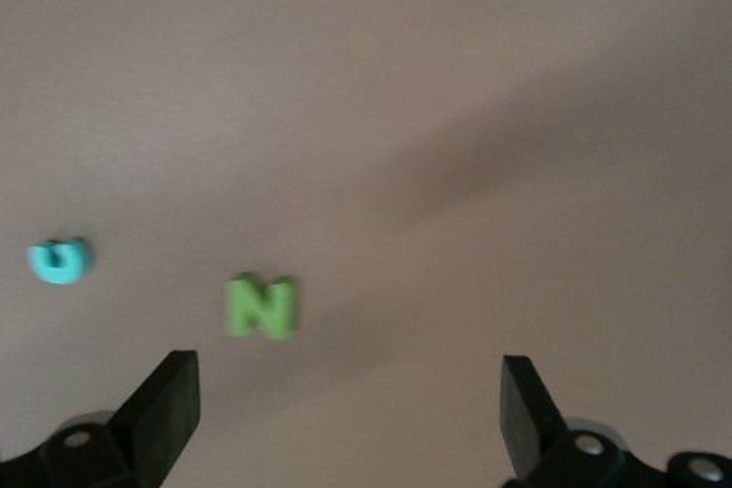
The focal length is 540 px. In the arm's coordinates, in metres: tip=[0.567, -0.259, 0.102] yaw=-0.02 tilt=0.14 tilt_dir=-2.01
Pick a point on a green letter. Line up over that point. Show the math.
Green letter: at (255, 305)
Going straight down, the gripper lands at: (376, 256)
Gap right in the picture: about -0.062 m
Gap up in the picture: about -0.025 m
Picture right, in the arm's axes = (cos(yaw), sin(yaw)) = (cos(-0.02), sin(-0.02)) = (1.000, -0.020)
Picture up, in the arm's axes = (-sin(yaw), cos(yaw)) = (0.020, 1.000)
Move = gap right * picture right + gap up * picture up = -0.062 * (1.000, -0.020) + (-0.025) * (0.020, 1.000) = (-0.062, -0.024) m
Target = tip + move = (0.567, -0.259) + (-0.062, -0.024) = (0.505, -0.283) m
Length of the move = sqrt((-0.062)^2 + (-0.024)^2) = 0.066 m
Already lined up (within 0.02 m)? 0.066 >= 0.02, so no
